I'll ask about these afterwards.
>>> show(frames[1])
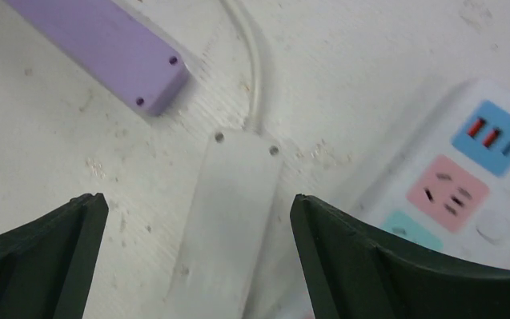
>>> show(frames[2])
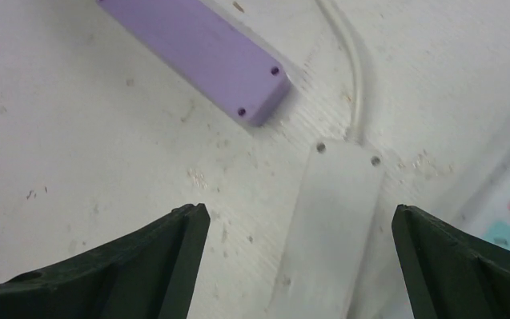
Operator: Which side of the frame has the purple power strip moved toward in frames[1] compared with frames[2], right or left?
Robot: left
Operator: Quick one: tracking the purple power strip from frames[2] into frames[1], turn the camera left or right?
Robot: left
